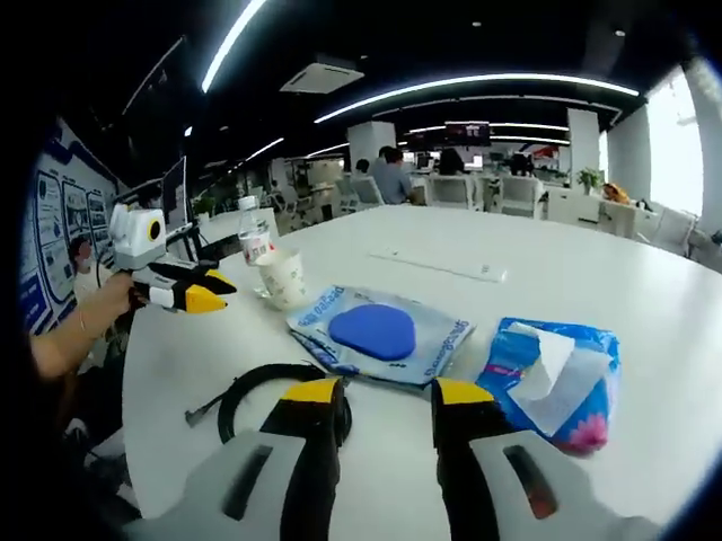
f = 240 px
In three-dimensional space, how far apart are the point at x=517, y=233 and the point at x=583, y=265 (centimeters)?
25.5 centimeters
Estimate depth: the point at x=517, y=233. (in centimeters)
Looks like 61.2 centimeters.
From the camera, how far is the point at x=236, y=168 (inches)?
Depth: 172.8 inches.
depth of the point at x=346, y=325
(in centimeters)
It's about 28.0 centimeters away.
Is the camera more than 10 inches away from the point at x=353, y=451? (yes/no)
no
